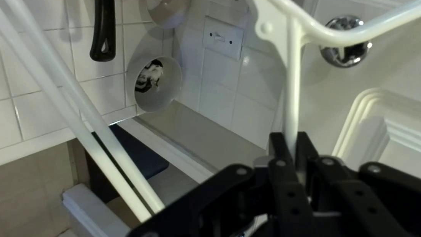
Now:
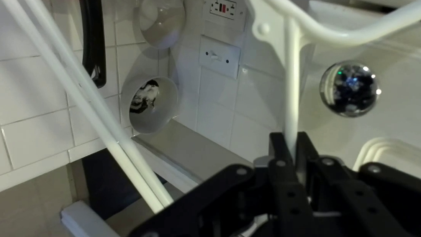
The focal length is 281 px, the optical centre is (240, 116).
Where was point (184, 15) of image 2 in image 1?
out of view
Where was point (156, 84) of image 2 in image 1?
[160, 64]
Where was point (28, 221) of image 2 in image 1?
[30, 202]
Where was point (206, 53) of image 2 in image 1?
[210, 34]
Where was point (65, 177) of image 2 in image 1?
[66, 158]
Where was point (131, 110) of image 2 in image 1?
[136, 89]
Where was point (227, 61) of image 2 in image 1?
[230, 42]
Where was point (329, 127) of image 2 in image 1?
[328, 82]
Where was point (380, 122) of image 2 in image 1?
[373, 74]
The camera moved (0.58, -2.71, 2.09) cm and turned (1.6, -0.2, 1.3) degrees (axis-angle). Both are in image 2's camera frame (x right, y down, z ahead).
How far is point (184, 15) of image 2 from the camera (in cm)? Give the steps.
Same point in image 1: out of view, so can't triangulate
Estimated depth ≈ 63.8 cm
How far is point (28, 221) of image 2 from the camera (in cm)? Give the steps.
Same point in image 1: (30, 202)
Lens distortion: small
Without the rotation = (30, 202) rotated by (-1.6, 0.2, -1.3) degrees = (32, 215)
Parallax in y = 215 - 221 = -6 px, too small to triangulate
Estimated depth ≈ 165.0 cm
